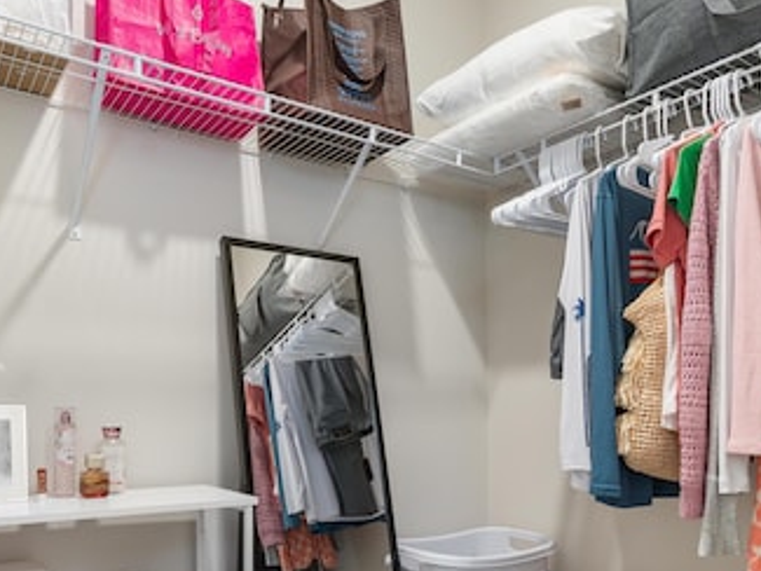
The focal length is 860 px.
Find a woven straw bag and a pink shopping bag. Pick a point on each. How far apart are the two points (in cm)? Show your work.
Woven straw bag: at (645, 391), depth ≈ 155.9 cm
Pink shopping bag: at (179, 47), depth ≈ 169.8 cm
Difference across the image ≈ 110.2 cm
Depth difference = 169.8 − 155.9 = 13.9 cm
Total distance = √(difference across the image² + depth difference²) = √(110.2² + 13.9²) = 111.1 cm
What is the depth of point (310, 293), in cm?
207.3
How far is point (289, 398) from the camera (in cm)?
199.3
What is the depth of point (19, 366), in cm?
173.4
